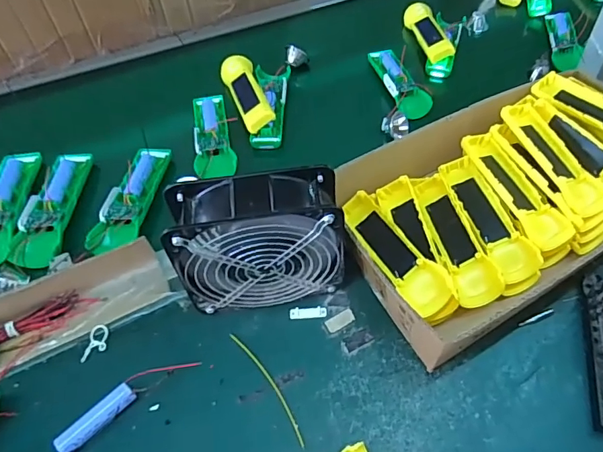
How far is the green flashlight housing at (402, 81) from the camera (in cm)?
72.6
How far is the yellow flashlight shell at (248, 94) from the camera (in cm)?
67.9
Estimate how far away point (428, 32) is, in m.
0.788
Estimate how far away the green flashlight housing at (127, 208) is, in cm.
55.6
